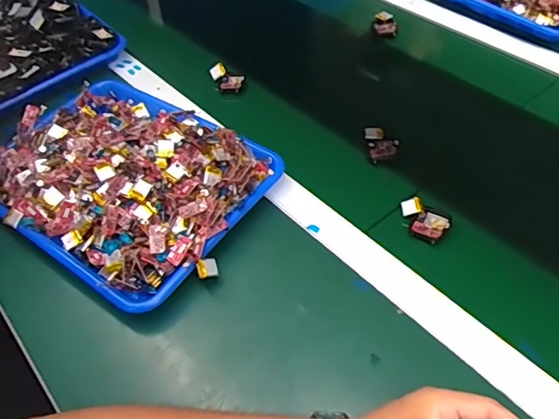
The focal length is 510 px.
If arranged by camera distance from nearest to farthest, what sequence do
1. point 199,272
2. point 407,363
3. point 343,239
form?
point 407,363, point 199,272, point 343,239

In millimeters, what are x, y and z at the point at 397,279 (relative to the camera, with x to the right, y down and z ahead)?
(127, 76, 548)

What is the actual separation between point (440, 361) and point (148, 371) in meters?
0.263

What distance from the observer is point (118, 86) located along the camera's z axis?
27.56 inches

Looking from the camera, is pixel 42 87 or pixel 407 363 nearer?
pixel 407 363

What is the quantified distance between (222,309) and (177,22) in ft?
4.503

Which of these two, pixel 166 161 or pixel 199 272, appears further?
pixel 166 161

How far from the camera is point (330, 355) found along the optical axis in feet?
1.527

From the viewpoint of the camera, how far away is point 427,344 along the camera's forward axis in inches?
18.02

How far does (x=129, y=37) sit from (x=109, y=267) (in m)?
1.242

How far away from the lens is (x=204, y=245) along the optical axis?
508mm

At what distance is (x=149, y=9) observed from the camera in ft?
5.091

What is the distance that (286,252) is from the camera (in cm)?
52.5

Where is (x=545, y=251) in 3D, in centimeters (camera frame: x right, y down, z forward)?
(39.0, 6.2, 75.1)

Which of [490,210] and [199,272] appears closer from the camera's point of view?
[199,272]

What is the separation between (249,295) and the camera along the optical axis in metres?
0.498

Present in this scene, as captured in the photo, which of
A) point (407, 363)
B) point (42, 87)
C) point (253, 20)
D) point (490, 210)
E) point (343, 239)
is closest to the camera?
point (407, 363)

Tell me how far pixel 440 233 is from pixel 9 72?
0.628 meters

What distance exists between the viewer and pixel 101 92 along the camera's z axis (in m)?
0.695

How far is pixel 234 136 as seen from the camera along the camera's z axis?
0.577 metres

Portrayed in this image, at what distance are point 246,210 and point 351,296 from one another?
0.475 feet

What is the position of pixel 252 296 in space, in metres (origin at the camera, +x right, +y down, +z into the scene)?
(-0.027, 0.086, 0.496)

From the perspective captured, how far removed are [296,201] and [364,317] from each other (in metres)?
0.156
